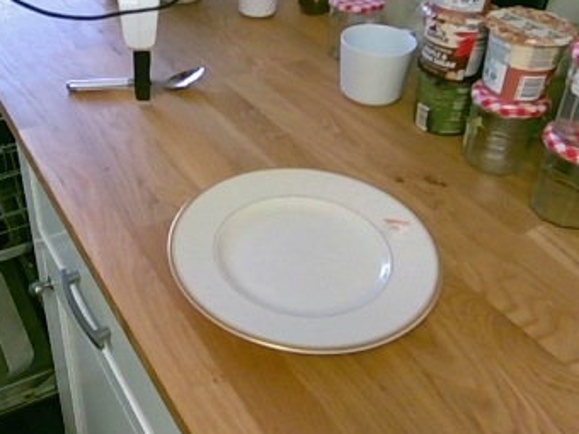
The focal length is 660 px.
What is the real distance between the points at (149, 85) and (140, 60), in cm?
4.3
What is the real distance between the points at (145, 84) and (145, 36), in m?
0.103
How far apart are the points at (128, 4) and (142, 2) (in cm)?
1.6
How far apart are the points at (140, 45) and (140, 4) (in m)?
0.050
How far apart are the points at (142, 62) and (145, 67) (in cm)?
0.9
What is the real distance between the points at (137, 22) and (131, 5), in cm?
2.1
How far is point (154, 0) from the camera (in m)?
0.773
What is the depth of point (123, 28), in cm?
78.4
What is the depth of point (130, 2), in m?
0.772
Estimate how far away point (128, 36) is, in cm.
78.9
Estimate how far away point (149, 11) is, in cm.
77.6
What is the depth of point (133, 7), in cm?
77.4
